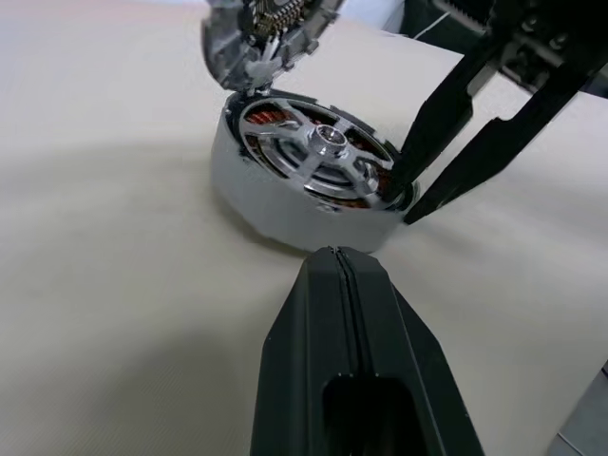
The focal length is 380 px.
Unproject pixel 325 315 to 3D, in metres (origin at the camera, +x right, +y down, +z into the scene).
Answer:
(0.004, 0.015, 0.063)

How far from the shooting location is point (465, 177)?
149 millimetres

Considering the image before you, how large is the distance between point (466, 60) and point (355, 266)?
11.4 centimetres

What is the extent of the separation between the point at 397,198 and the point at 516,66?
2.56 inches

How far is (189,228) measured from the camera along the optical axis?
155 millimetres

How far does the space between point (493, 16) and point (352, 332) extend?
131 millimetres

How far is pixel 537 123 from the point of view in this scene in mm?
134

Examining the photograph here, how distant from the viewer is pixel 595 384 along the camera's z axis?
0.416 ft

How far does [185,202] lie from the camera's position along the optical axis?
170 mm

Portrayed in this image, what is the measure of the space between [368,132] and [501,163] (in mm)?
71

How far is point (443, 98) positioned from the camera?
0.148 metres

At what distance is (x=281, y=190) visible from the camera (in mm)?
139

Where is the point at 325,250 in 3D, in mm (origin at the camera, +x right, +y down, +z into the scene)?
(5, 5, 90)

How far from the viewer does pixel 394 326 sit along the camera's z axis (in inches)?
2.47

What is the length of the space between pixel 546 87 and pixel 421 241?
78mm

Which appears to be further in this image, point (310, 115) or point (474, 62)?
point (310, 115)

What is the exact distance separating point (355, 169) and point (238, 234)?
0.188 ft

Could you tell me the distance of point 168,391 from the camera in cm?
9.8

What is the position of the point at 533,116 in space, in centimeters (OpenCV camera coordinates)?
(8.5, -4.2, 13.5)
